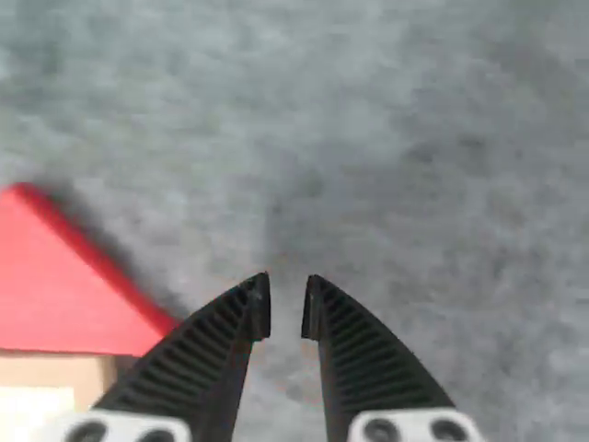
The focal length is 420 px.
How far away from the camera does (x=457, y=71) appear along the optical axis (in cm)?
11.7

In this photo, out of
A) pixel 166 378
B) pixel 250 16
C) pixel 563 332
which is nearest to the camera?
pixel 166 378

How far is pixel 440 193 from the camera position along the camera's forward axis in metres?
0.13

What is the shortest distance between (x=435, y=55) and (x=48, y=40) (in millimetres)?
105

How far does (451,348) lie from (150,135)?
0.382 feet

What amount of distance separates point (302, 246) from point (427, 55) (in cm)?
6.5

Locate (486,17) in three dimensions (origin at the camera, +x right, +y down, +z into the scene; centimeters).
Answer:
(5.3, -5.4, 11.4)

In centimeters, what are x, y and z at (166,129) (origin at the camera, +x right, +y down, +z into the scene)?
(-3.5, -2.5, 11.9)

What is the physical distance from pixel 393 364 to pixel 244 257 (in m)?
0.06

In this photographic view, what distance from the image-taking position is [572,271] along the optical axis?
13.3 cm

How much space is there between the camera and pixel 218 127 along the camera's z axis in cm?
12.0

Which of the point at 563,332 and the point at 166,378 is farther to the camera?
the point at 563,332

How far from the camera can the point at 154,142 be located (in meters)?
0.12

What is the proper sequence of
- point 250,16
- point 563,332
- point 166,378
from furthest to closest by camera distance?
point 563,332 → point 250,16 → point 166,378

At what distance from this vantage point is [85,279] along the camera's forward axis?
12.9cm

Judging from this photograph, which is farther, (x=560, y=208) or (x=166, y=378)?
(x=560, y=208)

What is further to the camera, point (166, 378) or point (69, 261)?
point (69, 261)

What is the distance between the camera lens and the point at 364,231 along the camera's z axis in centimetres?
12.9

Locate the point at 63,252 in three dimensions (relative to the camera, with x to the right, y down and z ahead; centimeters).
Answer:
(-6.8, 1.1, 12.7)

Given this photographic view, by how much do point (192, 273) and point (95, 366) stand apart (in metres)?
0.04

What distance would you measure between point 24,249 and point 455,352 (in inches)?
5.50

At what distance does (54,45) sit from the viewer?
0.370 ft

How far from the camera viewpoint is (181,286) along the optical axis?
131mm
